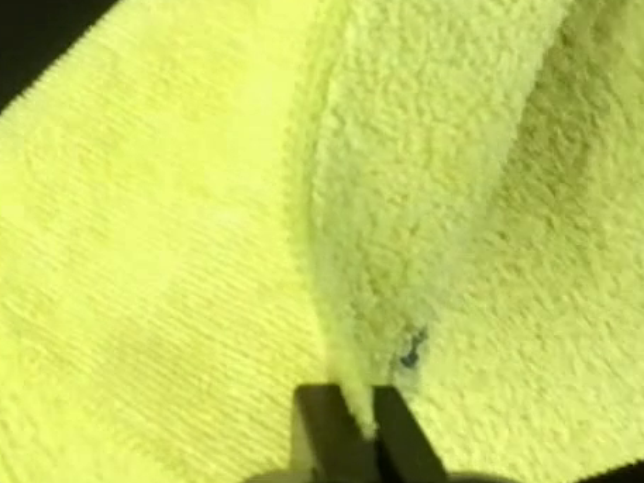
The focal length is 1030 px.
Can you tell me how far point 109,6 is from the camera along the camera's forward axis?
0.792 ft

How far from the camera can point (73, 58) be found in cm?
23.9

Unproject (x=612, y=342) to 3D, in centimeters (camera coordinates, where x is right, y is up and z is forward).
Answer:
(5.8, -2.1, 22.1)

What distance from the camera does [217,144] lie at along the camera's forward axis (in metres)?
0.228

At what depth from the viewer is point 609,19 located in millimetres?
219

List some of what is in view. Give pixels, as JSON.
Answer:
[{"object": "towel", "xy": [440, 82]}]

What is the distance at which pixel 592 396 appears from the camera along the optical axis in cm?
22.2

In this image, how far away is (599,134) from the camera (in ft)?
0.719

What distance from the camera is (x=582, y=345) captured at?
221mm

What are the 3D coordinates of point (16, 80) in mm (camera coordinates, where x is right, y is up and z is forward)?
(-73, 39, 243)

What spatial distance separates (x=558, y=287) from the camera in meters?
0.220

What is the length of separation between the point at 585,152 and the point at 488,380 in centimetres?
5.0
